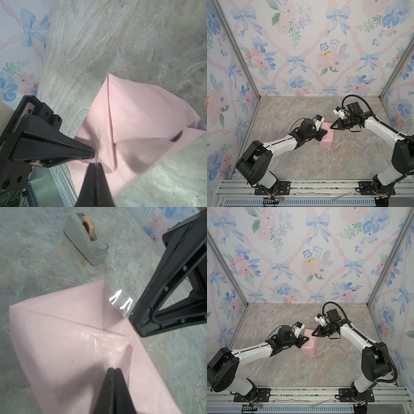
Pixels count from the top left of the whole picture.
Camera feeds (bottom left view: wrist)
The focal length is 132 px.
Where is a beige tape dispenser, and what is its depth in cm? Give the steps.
Pixel: (85, 237)
Edges: (75, 246), (95, 230)
Size in pixels = √((95 − 75)² + (246 − 230)²) = 26 px
True size ≈ 6.0 cm
Depth = focal length × true size ÷ size in pixels = 132 × 6.0 ÷ 26 = 30.5 cm
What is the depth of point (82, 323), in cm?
10.3
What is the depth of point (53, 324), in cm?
9.3
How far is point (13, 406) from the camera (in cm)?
15.8
